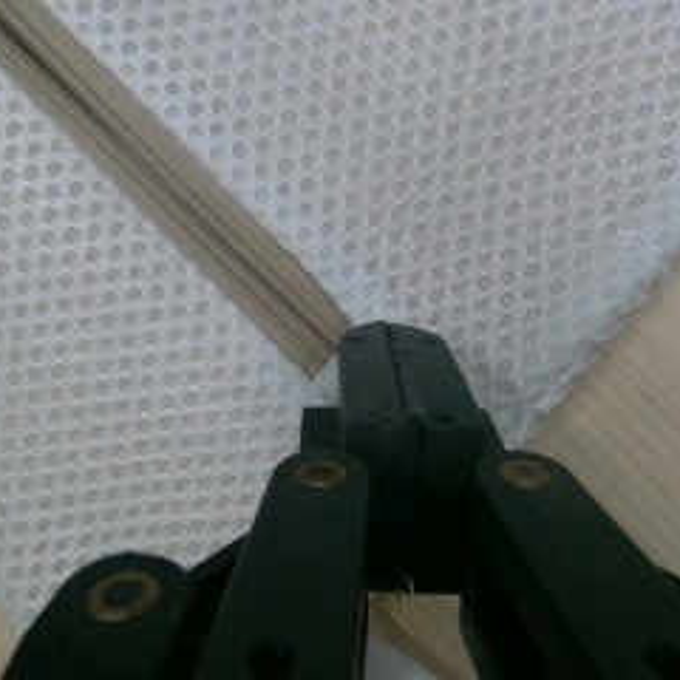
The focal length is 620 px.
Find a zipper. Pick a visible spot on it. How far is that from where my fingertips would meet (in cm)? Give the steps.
Where the fingertips would meet: at (382, 375), depth ~ 11.2 cm
Zipper: at (160, 182), depth ~ 12.1 cm
Forward = object depth - fingertip depth = 12.1 - 11.2 = 0.9 cm
Right of the fingertips ~ -4.3 cm
Down from the fingertips ~ -3.7 cm
Straight-line distance = sqrt(forward**2 + right**2 + down**2) = sqrt(0.9**2 + (-4.3)**2 + (-3.7)**2) = 5.7 cm
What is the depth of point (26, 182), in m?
0.125
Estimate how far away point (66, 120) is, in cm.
12.4
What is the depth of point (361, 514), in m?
0.061
